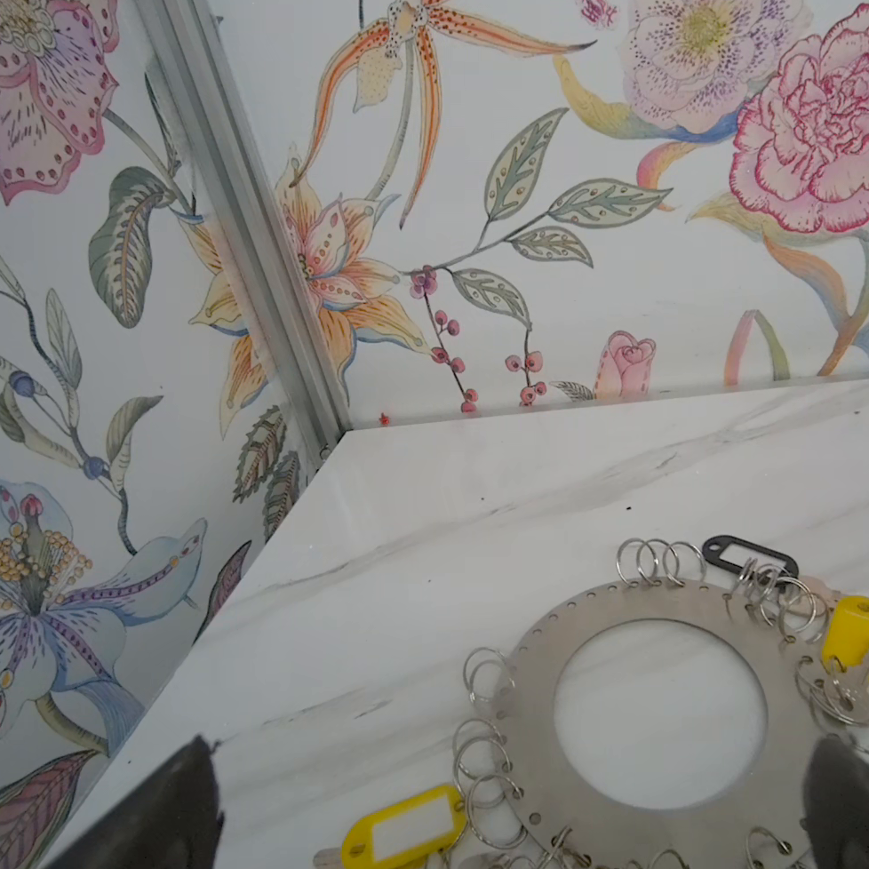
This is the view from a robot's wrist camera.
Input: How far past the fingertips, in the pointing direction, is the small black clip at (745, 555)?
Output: Roughly 189 millimetres.
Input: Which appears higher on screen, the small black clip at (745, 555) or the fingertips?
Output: The small black clip at (745, 555).
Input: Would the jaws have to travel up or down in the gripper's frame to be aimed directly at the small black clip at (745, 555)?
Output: Down.
